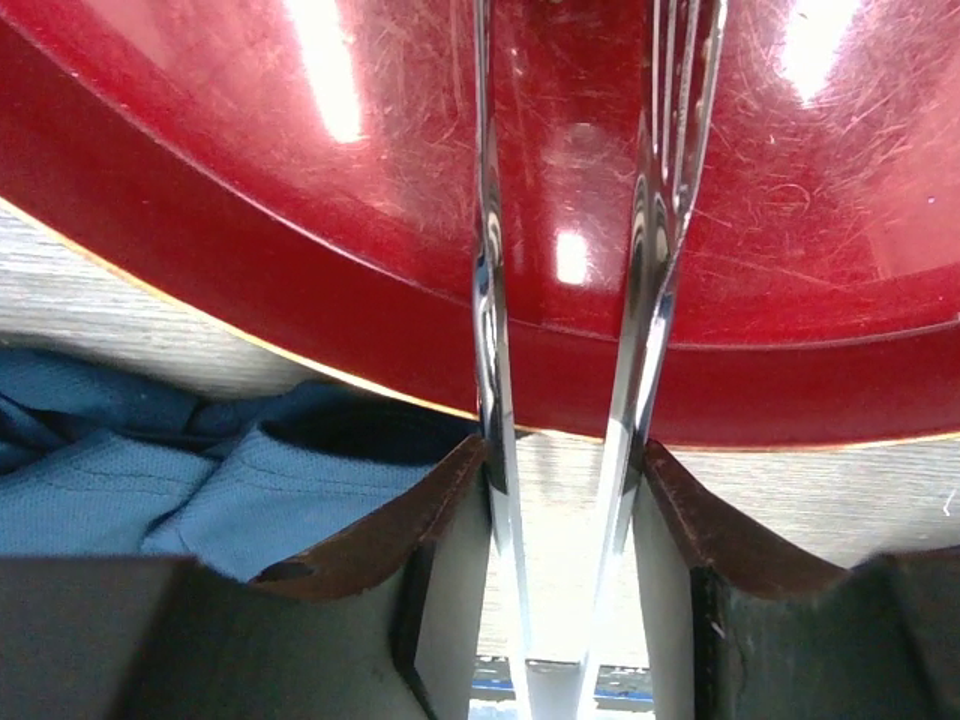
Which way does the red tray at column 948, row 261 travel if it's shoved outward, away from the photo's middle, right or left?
Right
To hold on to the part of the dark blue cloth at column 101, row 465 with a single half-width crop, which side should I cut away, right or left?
Right
